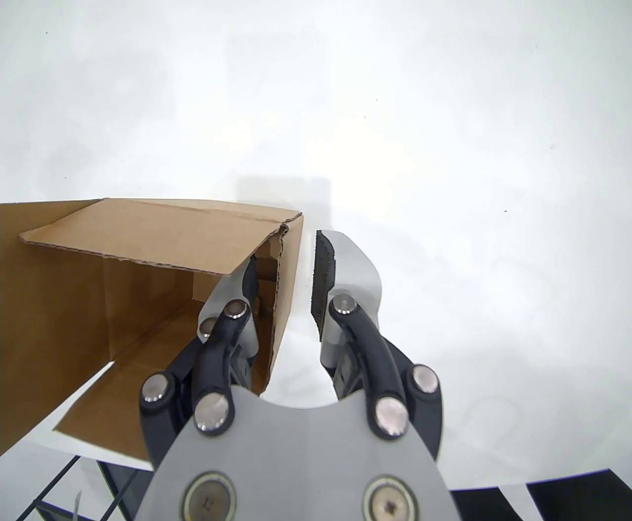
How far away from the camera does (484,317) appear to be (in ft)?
0.57

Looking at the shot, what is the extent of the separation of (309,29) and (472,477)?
0.40m

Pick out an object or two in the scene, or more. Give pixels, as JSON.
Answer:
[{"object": "carton", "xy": [74, 296]}]

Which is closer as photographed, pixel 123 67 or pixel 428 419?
pixel 428 419

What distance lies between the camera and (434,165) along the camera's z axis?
15.3cm

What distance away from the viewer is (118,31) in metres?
0.15

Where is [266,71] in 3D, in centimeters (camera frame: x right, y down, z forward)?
(-2.6, -12.1, 15.0)

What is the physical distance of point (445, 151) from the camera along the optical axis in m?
0.15

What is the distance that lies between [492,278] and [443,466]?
191 mm

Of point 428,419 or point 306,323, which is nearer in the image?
point 428,419

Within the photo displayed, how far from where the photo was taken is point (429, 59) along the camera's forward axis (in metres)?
0.14

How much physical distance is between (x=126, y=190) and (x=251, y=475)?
206 millimetres

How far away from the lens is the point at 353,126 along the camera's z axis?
0.15 m

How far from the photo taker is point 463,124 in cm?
14.5

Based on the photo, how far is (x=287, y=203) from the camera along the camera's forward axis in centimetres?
17.0

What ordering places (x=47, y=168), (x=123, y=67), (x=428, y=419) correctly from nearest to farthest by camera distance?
(x=428, y=419)
(x=123, y=67)
(x=47, y=168)

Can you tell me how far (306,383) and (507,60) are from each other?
27.5 cm

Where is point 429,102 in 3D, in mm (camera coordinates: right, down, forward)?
(79, -98, 145)
